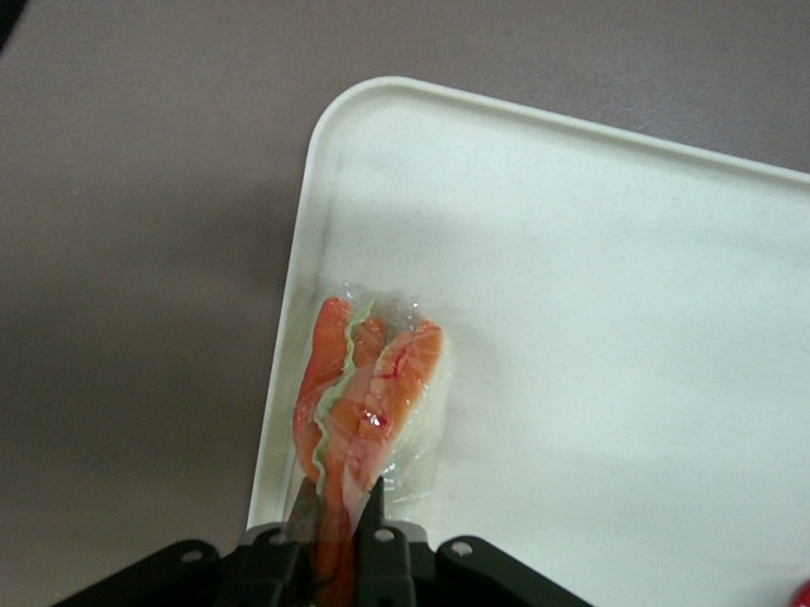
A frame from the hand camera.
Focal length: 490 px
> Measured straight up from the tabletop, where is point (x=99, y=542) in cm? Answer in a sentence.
Its height is 0.0 centimetres.
